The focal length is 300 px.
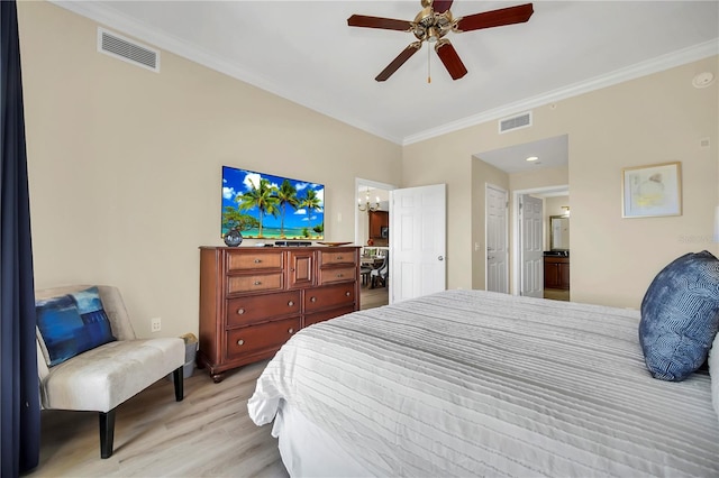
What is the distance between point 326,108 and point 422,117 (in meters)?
1.35

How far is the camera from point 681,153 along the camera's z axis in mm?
2793

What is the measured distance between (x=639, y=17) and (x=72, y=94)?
4.32 meters

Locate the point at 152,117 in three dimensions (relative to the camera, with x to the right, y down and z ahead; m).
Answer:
(-1.74, -1.02, 2.50)

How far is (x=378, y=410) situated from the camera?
97 cm

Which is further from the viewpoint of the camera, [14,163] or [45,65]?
[45,65]

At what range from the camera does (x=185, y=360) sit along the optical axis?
2408 mm

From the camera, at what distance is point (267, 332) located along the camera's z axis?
264cm

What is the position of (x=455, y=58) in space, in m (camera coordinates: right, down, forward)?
(0.72, -1.35, 2.24)

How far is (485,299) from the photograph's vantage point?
6.92 ft

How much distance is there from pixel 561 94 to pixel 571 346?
11.2ft

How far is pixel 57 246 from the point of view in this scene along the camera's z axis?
206 centimetres

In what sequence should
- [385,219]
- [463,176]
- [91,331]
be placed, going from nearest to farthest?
[91,331] < [463,176] < [385,219]

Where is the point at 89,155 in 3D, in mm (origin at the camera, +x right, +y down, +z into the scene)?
(-1993, -617, 2201)

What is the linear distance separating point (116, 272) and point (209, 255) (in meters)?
0.66

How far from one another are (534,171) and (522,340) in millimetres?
4694

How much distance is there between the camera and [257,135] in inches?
125

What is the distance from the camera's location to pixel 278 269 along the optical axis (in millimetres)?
2695

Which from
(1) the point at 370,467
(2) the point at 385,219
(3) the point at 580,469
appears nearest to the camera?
(3) the point at 580,469

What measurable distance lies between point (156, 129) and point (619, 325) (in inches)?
135

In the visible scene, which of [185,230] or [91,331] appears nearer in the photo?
[91,331]

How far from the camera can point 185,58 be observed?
269cm

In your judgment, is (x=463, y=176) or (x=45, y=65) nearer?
(x=45, y=65)
